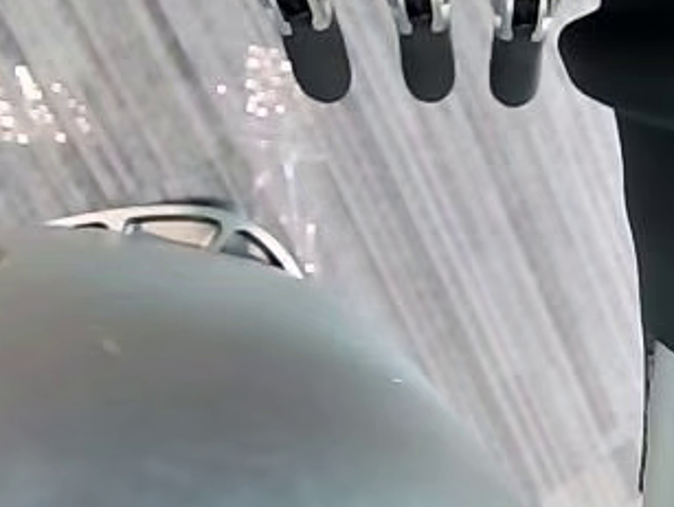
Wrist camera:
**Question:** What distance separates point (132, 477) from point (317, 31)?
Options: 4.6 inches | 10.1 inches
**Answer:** 4.6 inches

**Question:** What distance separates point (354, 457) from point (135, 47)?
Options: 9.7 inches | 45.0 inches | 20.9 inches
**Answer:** 20.9 inches

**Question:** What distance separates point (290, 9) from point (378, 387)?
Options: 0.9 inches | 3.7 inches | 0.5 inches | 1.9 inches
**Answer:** 3.7 inches

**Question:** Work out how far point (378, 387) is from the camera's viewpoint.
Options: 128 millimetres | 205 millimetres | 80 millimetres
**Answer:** 128 millimetres

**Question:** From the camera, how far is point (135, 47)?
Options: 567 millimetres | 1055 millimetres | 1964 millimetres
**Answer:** 567 millimetres

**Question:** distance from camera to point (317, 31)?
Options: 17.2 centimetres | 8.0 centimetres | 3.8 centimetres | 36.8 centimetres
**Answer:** 17.2 centimetres

